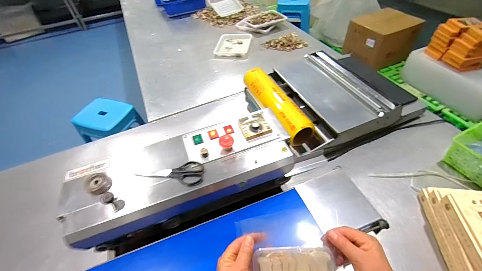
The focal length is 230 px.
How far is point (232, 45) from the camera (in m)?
1.442
